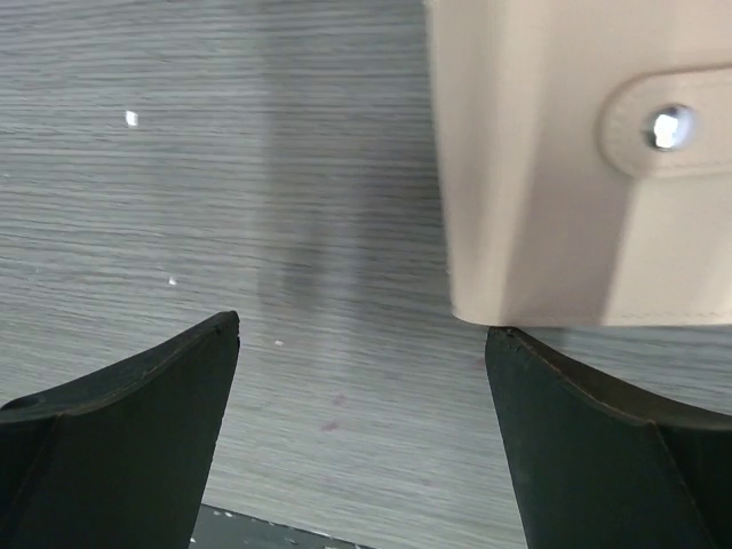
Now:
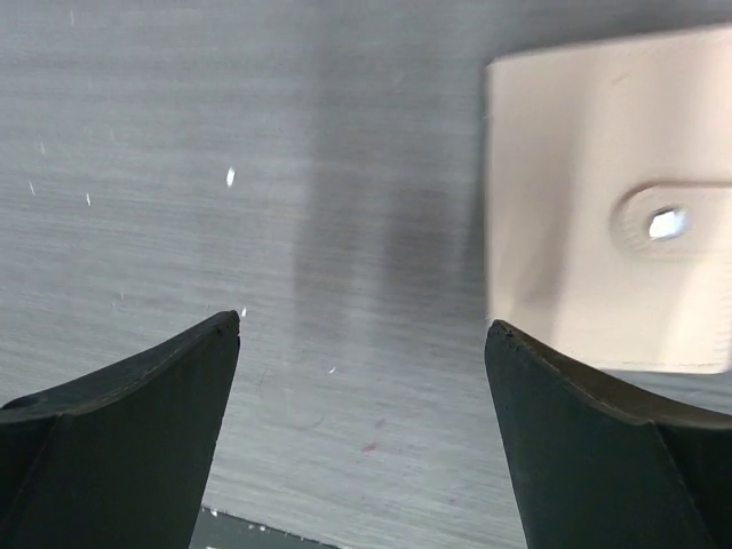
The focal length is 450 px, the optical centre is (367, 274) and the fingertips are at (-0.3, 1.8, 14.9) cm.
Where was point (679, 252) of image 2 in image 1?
[690, 166]
